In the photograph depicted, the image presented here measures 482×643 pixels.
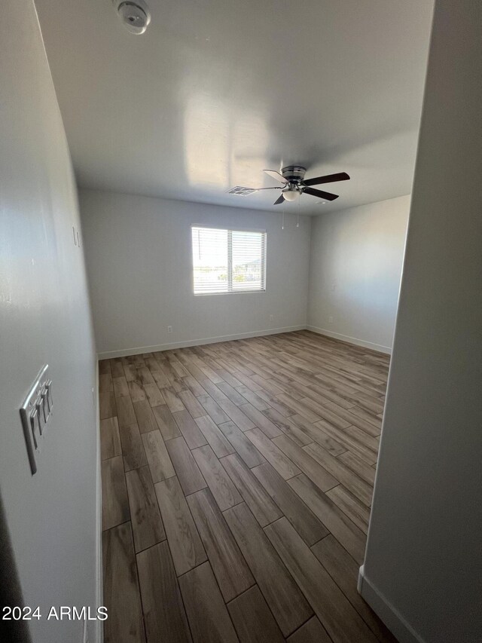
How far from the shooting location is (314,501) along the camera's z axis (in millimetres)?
1605

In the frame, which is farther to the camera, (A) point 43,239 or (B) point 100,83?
(B) point 100,83

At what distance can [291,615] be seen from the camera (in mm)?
1086

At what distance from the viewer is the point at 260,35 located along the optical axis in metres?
1.20

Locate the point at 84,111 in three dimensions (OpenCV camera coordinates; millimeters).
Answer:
(-1114, -1492, 1801)

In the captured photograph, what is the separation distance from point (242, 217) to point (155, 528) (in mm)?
4603

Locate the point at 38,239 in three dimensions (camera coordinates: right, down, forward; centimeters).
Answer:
(-62, -25, 77)

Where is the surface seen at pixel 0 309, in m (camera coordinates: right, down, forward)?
(-0.39, -0.02, 0.41)

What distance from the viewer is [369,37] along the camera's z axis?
1217 millimetres

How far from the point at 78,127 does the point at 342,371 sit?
393 cm

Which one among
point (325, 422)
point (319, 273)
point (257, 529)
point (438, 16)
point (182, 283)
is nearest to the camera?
point (438, 16)

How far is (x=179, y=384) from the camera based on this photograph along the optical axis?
10.6 feet

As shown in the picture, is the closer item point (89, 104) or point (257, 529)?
point (257, 529)

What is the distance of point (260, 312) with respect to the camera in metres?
5.39

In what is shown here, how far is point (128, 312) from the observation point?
163 inches

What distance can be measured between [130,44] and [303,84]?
3.17 ft

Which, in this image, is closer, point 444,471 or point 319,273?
point 444,471

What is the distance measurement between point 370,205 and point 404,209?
0.64 m

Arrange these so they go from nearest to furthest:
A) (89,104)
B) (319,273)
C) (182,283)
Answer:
(89,104)
(182,283)
(319,273)

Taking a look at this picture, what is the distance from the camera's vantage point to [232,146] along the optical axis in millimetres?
2297

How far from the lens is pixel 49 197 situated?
107cm

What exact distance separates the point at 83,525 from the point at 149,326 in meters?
3.57

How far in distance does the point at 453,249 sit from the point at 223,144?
2190mm
